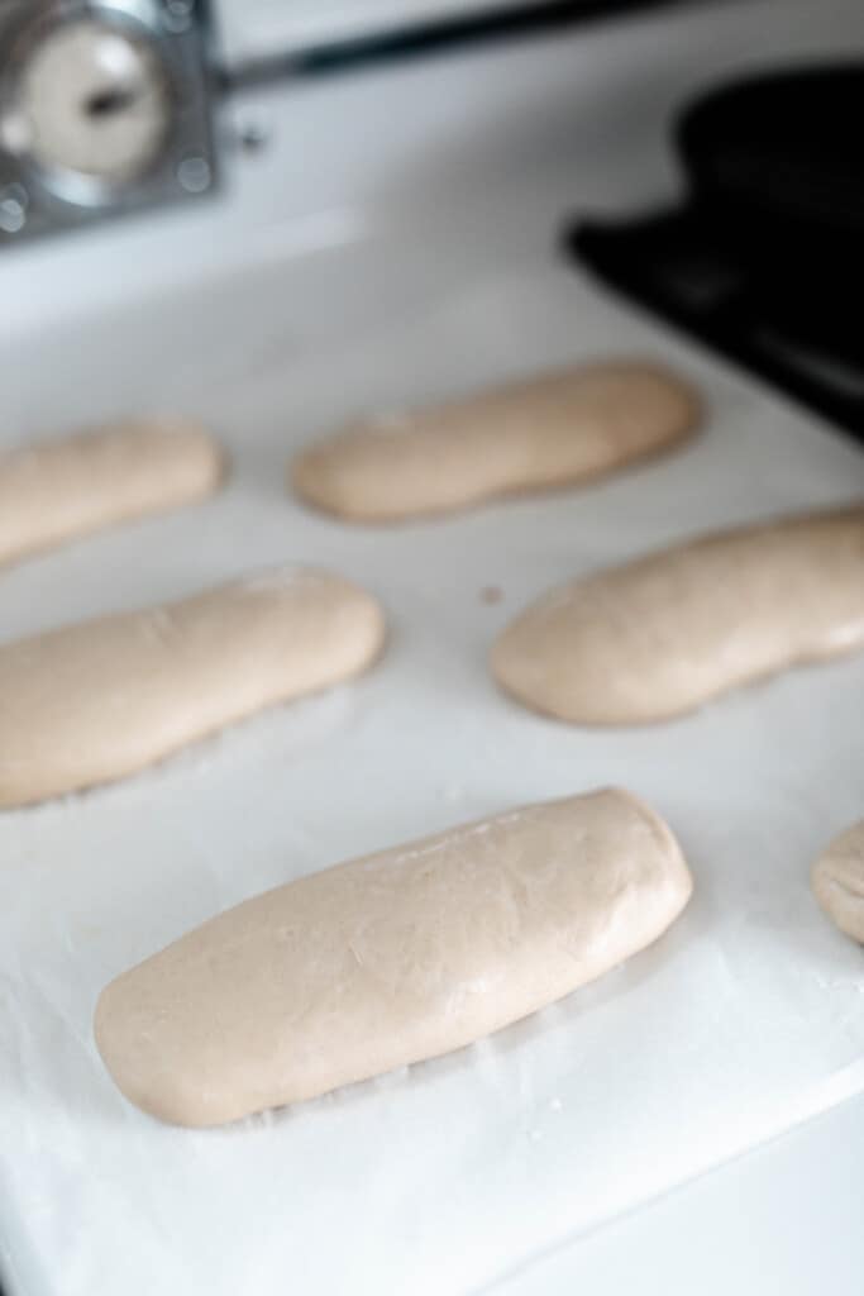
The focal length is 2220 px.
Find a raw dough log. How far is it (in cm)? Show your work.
Position in the image: (390, 957)
Opposite edges: (110, 1066), (681, 853)
Apparent size = √((681 - 110)² + (1066 - 853)²) = 609 px
Actual size ≈ 14.0 cm
Distance from the camera = focal length × actual size / apparent size = 2220 × 14.0 / 609 = 51.0 cm
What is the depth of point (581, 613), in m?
0.614
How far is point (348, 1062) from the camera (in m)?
0.494
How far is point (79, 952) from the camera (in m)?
0.531
